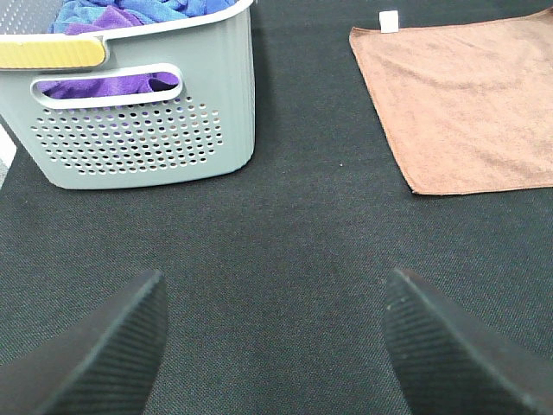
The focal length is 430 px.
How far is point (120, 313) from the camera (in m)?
0.09
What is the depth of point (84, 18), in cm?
53.0
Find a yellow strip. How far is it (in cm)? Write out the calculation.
Location: (51, 53)
Opposite edges: (53, 35), (53, 68)
Apparent size = 68 - 35 = 33 px
Actual size ≈ 2.5 cm
Distance = focal length * actual size / apparent size = 430 * 2.5 / 33 = 32.6 cm
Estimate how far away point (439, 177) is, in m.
0.47
